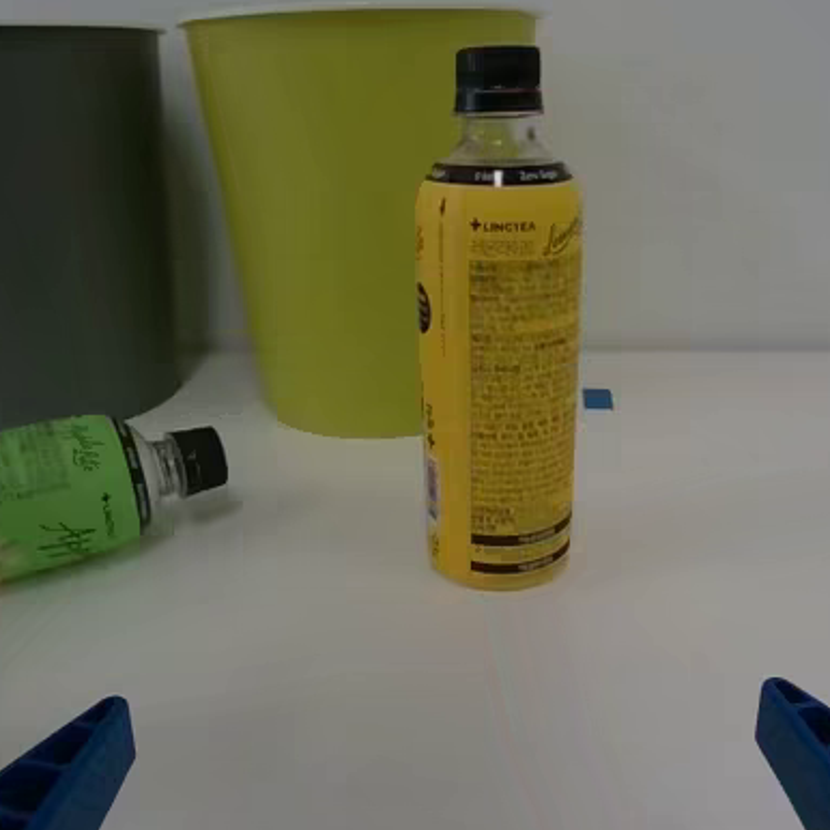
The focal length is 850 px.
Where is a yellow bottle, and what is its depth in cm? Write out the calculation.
Pixel: (502, 358)
Opposite edges: (498, 44), (498, 590)
Apparent size = 590 − 44 = 546 px
True size ≈ 20.7 cm
Distance from the camera = focal length × true size / apparent size = 850 × 20.7 / 546 = 32.2 cm
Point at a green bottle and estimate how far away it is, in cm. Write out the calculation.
Pixel: (50, 499)
Opposite edges: (53, 423), (88, 560)
Apparent size = √((88 − 53)² + (560 − 423)²) = 141 px
True size ≈ 6.2 cm
Distance from the camera = focal length × true size / apparent size = 850 × 6.2 / 141 = 37.4 cm
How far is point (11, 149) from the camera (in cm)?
44.1
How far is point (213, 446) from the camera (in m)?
0.402
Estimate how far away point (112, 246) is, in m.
0.498
